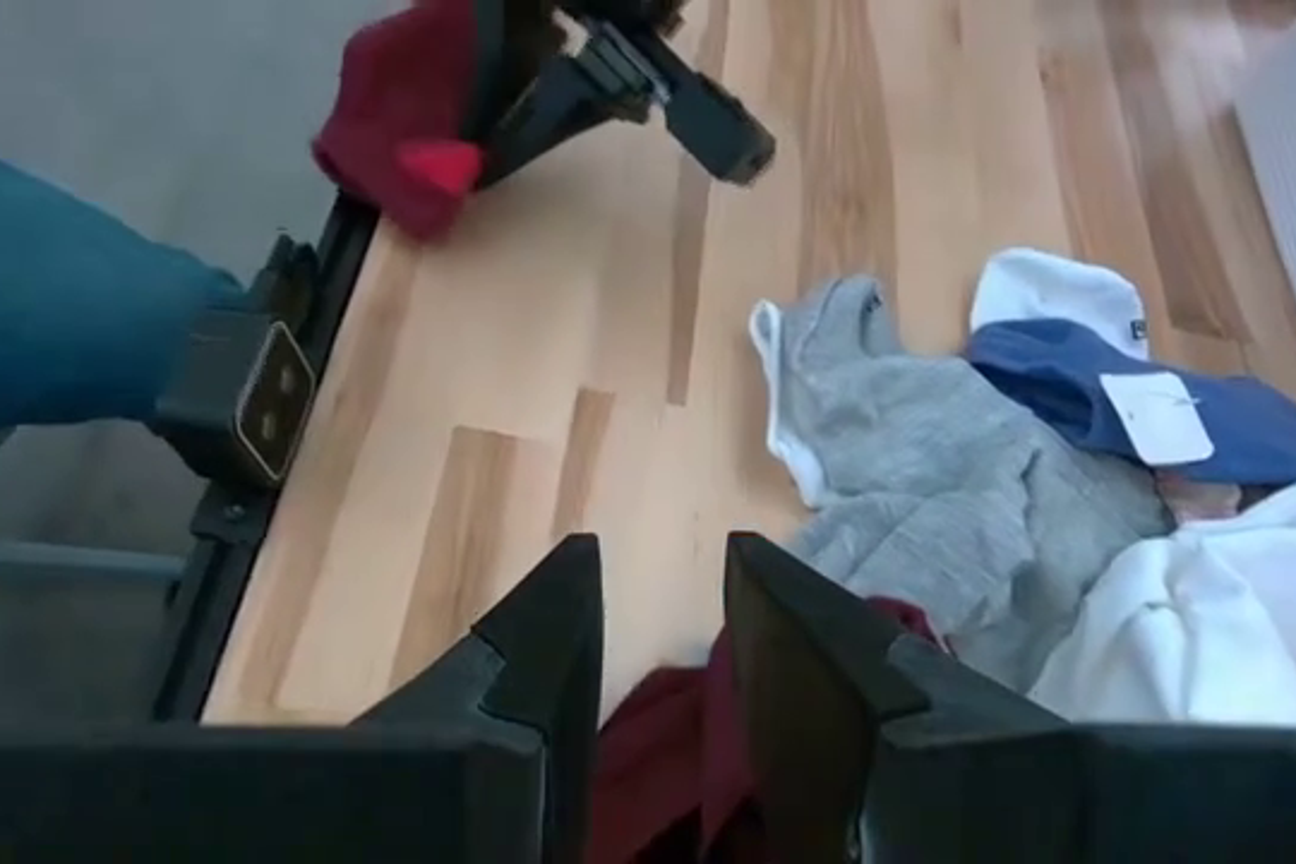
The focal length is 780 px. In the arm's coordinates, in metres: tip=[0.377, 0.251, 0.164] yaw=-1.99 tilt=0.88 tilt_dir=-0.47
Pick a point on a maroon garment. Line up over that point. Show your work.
Maroon garment: pixel (632, 757)
Going straight down, the gripper lands at: (591, 741)
Offset right in the picture: about 0.009 m
Offset up in the picture: about -0.010 m
Picture right, in the arm's axes = (cos(yaw), sin(yaw)) = (cos(-1.99), sin(-1.99)) = (-0.407, -0.913)
Picture up, in the arm's axes = (-sin(yaw), cos(yaw)) = (0.913, -0.407)
Move = offset right * picture right + offset up * picture up = 0.009 * (-0.407, -0.913) + (-0.010) * (0.913, -0.407) = (-0.013, -0.004) m
New position = tip + move = (0.377, 0.251) + (-0.013, -0.004) = (0.364, 0.247) m
Distance to move = sqrt((-0.013)^2 + (-0.004)^2) = 0.014 m
Lined up already (within 0.02 m)? 0.014 < 0.02, so yes
